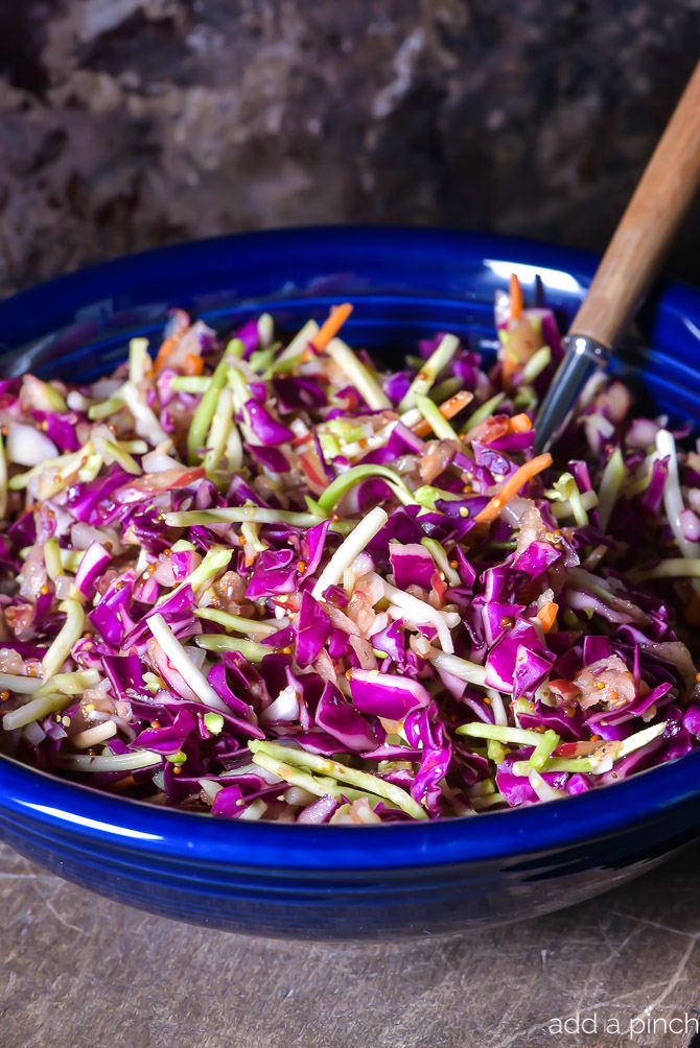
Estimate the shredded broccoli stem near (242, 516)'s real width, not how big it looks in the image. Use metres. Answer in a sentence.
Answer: The estimated width of the shredded broccoli stem near (242, 516) is 0.005m.
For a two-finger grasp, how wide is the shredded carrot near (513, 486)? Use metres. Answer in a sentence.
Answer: The shredded carrot near (513, 486) measures 0.005m across.
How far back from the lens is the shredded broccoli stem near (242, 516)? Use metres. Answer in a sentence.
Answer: The distance between the lens and the shredded broccoli stem near (242, 516) is 0.516m.
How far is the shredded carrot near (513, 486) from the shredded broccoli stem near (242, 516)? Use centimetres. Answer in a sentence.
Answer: The estimated distance from the shredded broccoli stem near (242, 516) to the shredded carrot near (513, 486) is 8.9cm.
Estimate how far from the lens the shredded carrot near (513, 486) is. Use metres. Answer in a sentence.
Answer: The range from the camera to the shredded carrot near (513, 486) is 0.516m.
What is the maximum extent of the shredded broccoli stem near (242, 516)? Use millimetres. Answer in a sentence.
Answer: Along its longest axis, the shredded broccoli stem near (242, 516) measures 62mm.
